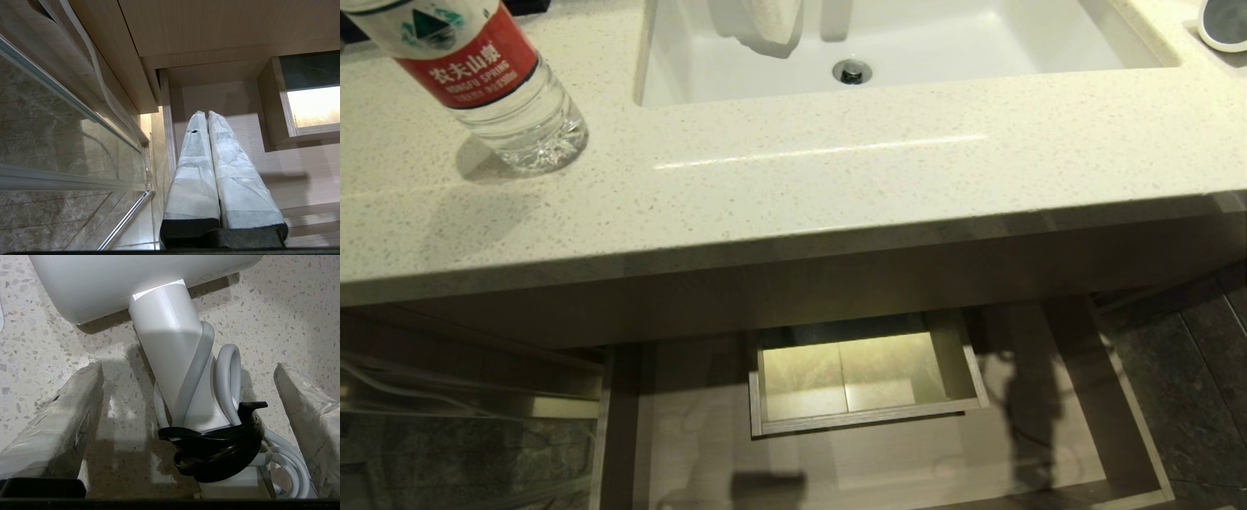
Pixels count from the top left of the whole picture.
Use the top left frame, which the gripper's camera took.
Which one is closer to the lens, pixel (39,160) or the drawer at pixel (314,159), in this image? Pixel (39,160).
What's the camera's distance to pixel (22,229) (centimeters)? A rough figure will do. 77 centimeters.
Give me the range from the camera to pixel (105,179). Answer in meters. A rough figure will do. 0.43 meters.
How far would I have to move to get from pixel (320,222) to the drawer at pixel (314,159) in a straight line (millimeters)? 203 millimeters.
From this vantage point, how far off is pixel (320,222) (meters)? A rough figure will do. 0.41 meters.
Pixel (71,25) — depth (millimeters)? 294 millimeters.
